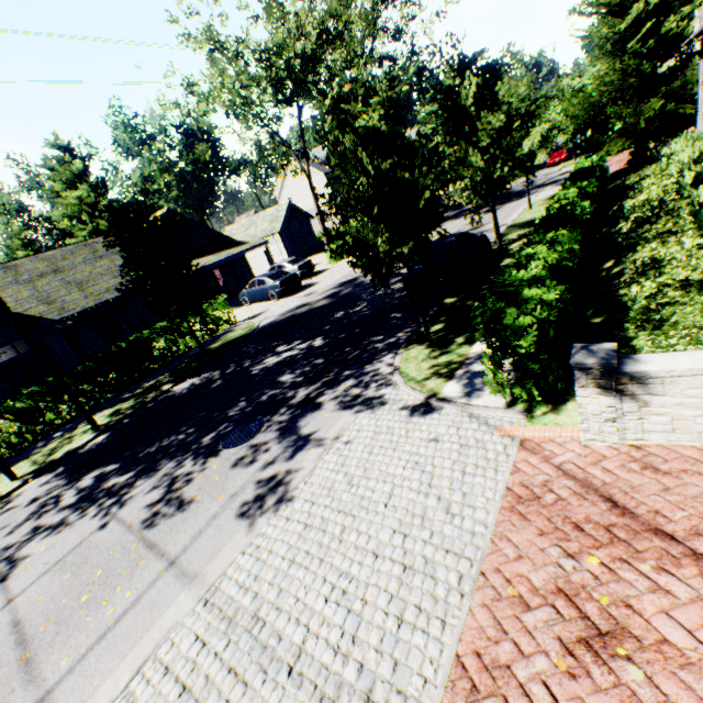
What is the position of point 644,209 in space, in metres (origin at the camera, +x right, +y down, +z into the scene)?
(8.71, -4.23, 10.46)

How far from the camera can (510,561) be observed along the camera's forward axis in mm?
3850

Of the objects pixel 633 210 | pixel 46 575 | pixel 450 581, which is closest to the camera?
pixel 450 581

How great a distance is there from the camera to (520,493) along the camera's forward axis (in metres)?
4.54

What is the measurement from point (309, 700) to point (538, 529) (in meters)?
2.93

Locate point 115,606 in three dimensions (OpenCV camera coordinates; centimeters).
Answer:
(-345, 374, 515)

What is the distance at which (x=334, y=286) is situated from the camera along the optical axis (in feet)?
65.0

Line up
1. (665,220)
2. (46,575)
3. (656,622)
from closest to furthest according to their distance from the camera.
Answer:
(656,622)
(46,575)
(665,220)

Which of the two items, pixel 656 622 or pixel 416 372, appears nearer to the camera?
pixel 656 622

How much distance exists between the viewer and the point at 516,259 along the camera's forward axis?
293 inches

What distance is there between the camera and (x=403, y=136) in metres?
7.65

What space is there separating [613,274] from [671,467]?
6129 millimetres

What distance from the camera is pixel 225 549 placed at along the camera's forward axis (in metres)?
5.40

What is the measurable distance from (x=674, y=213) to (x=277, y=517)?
11.2 metres

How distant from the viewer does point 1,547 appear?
7617 millimetres

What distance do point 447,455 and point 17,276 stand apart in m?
29.6

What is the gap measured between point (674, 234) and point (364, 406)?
8.07 m

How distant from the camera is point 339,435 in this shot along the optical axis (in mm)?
7027

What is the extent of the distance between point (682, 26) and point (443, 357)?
18917 millimetres

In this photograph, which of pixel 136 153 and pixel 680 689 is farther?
pixel 136 153

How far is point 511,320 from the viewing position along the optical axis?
5398 mm

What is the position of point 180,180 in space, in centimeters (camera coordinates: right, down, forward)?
(-3477, -3477, 7156)

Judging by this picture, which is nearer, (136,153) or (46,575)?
(46,575)
